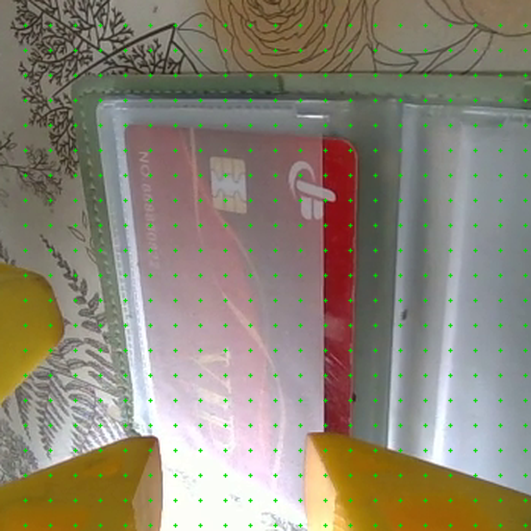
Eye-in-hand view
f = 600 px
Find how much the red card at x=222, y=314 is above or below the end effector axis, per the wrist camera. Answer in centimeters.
Up by 0.1cm.
